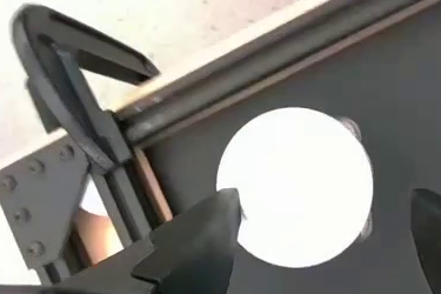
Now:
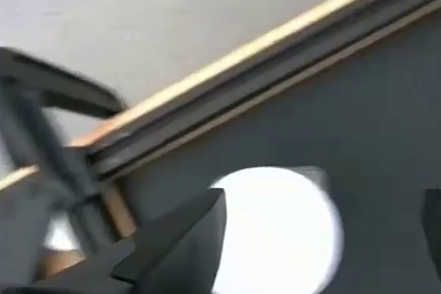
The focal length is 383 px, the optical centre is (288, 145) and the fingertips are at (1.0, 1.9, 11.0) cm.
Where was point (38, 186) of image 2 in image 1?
[72, 148]
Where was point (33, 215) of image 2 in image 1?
[67, 178]
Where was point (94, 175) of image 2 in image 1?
[125, 141]
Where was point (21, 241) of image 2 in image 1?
[56, 203]
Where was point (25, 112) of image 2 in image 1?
[60, 73]
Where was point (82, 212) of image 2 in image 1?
[113, 177]
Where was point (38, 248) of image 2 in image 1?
[71, 211]
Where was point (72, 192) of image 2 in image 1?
[103, 157]
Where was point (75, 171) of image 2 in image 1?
[107, 136]
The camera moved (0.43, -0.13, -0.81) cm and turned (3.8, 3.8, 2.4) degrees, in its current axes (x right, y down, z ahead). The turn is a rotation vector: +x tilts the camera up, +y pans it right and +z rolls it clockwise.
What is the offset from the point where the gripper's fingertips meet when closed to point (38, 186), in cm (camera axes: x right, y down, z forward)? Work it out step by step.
Same point in image 1: (72, 148)
Lens distortion: small
With the camera's turn undone = (72, 148) rotated by (-3.8, -3.8, -2.4) degrees = (37, 184)
Disparity in y = 184 - 186 = -2 px, too small to triangulate
Estimated depth ≈ 20.5 cm
Right of the camera ≈ -13.6 cm
Down from the camera ≈ 2.2 cm
Offset = (right, down, depth) - fingertips = (-13.6, 2.2, 20.5) - (1.0, 1.9, 11.0) = (-14.6, 0.3, 9.5) cm
Between the fingers? no
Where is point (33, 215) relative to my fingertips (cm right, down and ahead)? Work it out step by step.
Same point in image 1: (67, 178)
Lens distortion: small
With the camera's turn undone = (67, 178) rotated by (-3.8, -3.8, -2.4) degrees = (32, 216)
Disparity in x = 32 - 33 = -1 px, too small to triangulate
Estimated depth ≈ 20.5 cm
Right of the camera ≈ -13.9 cm
Down from the camera ≈ 3.8 cm
Offset = (right, down, depth) - fingertips = (-13.9, 3.8, 20.5) - (1.0, 1.9, 11.0) = (-14.9, 1.9, 9.5) cm
Between the fingers? no
